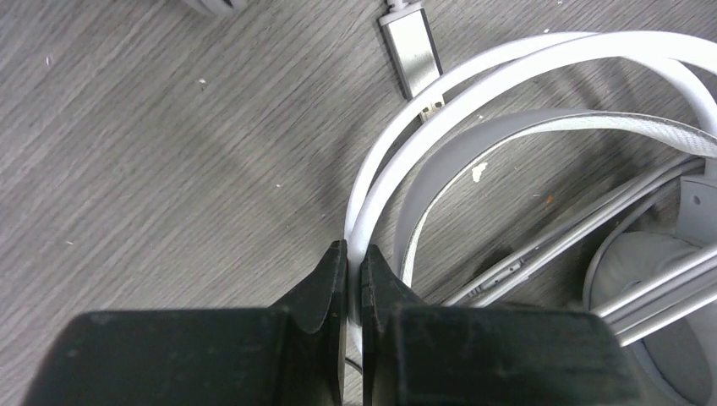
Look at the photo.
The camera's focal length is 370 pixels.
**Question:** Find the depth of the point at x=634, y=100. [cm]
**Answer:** It's 17.9 cm away.

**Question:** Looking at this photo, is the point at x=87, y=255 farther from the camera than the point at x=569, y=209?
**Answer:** nope

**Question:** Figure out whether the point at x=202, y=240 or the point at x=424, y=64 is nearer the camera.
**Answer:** The point at x=424, y=64.

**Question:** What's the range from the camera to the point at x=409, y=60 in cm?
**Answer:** 14.7 cm or so.

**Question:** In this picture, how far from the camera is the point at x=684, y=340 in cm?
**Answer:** 17.3 cm from the camera.

